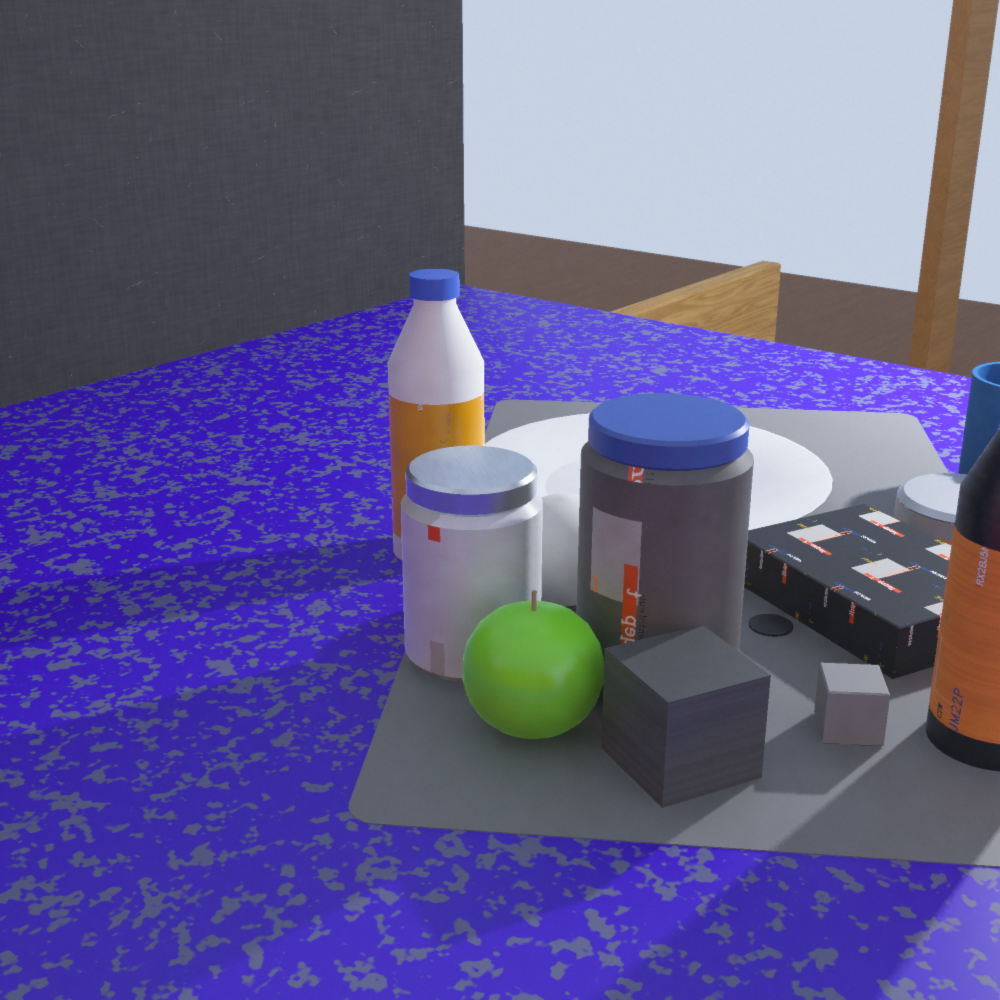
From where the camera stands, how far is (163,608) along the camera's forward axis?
0.781 m

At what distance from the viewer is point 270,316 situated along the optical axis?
4.446 ft

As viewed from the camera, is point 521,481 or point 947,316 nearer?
point 521,481

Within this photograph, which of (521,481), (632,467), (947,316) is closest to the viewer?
(632,467)

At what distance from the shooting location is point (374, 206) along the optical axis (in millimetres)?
1437

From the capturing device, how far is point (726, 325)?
8.210 ft

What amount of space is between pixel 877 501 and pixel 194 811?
551 mm

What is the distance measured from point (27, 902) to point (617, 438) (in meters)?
0.325

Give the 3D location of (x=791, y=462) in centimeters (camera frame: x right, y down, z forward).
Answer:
(21.4, -2.8, 96.8)

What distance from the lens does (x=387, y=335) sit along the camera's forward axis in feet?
4.464

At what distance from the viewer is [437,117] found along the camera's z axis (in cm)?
148.3

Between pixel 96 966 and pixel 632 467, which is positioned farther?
pixel 632 467

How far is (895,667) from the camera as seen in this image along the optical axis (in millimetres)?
700

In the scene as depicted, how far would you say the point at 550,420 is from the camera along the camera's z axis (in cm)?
104.3

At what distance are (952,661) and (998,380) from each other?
1.343ft

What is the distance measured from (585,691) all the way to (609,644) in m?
0.040

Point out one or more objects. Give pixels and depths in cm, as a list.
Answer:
- cube (851, 704): 63.5 cm

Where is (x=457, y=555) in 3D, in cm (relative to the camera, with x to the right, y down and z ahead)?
(-2.1, 2.8, 66.5)
